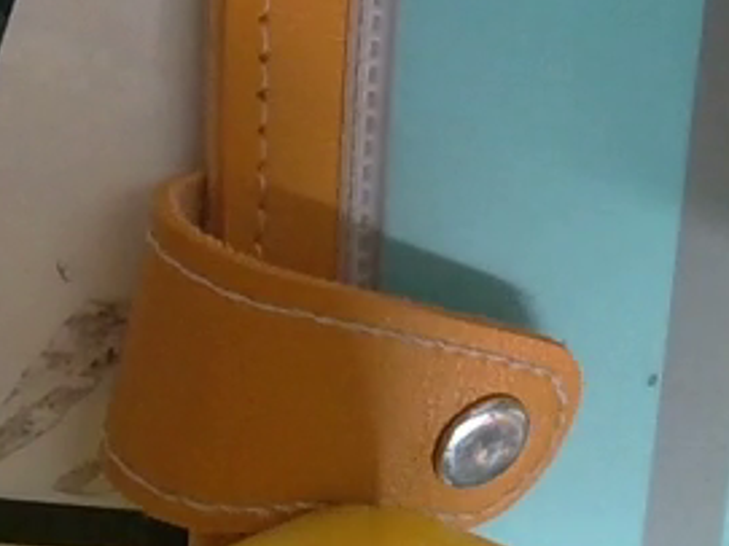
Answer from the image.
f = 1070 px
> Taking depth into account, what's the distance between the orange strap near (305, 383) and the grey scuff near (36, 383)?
2.2 cm.
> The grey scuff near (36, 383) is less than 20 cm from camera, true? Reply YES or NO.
YES.
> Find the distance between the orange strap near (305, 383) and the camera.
8.3 cm.
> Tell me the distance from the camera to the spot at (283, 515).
8.8 cm.
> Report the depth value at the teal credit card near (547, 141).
9.7 cm.
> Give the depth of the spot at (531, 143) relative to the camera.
9.6 cm.
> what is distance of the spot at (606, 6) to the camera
9.6 cm.
